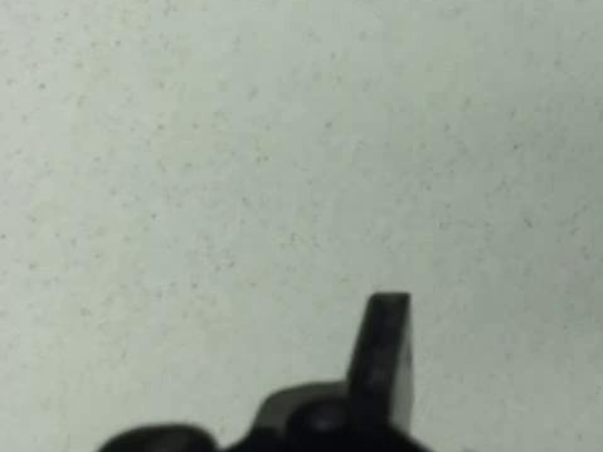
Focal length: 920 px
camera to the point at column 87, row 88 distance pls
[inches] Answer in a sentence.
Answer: The estimated depth of the point at column 87, row 88 from the camera is 16.6 inches.
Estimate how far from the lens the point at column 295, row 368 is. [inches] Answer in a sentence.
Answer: From where the picture was taken, the point at column 295, row 368 is about 18.1 inches away.
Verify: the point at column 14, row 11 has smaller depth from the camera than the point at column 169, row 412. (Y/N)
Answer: Y.
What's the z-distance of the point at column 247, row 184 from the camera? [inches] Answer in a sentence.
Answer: The estimated depth of the point at column 247, row 184 from the camera is 16.8 inches.
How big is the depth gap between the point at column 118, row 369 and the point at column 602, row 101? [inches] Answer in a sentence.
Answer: How much farther the point at column 118, row 369 is than the point at column 602, row 101 from the camera: 3.6 inches.
